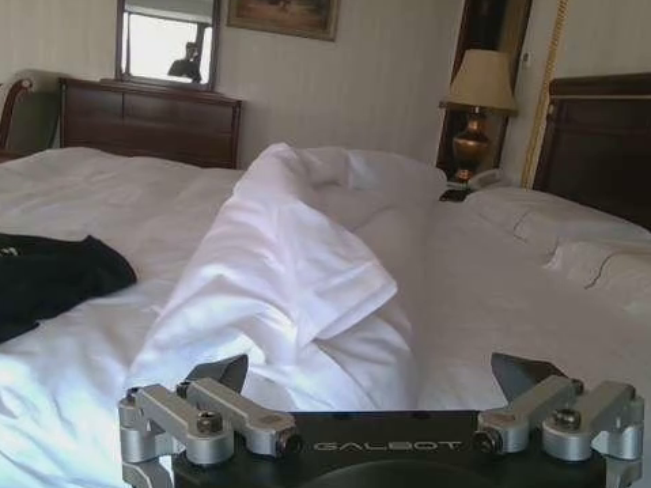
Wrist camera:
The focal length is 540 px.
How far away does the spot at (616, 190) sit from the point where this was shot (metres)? 1.96m
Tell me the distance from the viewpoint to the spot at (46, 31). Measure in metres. 3.75m
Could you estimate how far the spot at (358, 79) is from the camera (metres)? 4.01m
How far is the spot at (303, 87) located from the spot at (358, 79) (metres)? 0.41m
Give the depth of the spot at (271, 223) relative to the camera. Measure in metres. 0.63m
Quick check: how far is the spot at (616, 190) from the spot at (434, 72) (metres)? 2.37m
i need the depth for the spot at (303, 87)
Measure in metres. 4.00m
